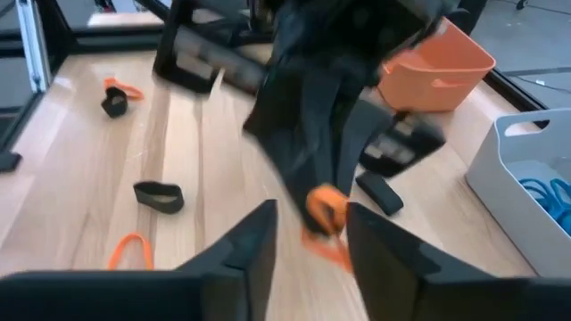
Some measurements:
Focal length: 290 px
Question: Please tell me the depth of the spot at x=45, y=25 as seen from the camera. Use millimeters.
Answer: Depth: 468 mm.

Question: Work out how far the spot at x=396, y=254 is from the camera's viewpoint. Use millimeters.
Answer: About 67 mm from the camera.

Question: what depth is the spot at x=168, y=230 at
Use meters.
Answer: 0.290 m.

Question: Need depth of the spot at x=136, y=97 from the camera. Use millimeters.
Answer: Maybe 434 mm.

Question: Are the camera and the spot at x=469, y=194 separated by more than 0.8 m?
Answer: No.

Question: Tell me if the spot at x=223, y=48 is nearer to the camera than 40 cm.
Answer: Yes.

